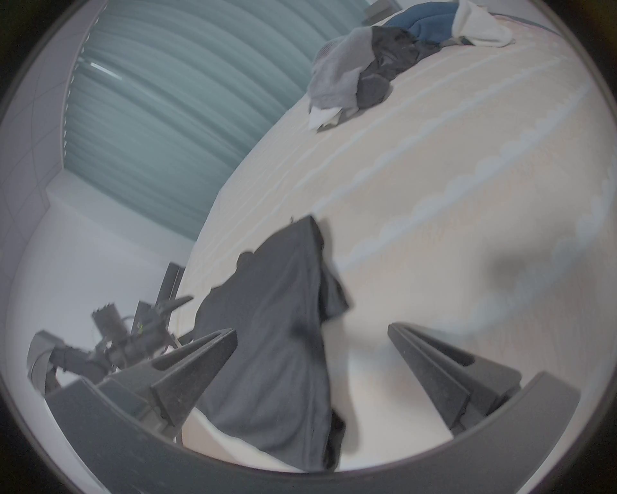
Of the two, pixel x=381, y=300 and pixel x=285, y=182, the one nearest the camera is pixel x=381, y=300.
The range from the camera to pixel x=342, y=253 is 138 millimeters.
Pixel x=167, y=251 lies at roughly 1883 millimeters from the camera.
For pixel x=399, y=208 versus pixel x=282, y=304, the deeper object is pixel x=282, y=304.
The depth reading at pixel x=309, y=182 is 229 millimeters.
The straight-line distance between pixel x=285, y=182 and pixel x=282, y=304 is 227 millimeters.
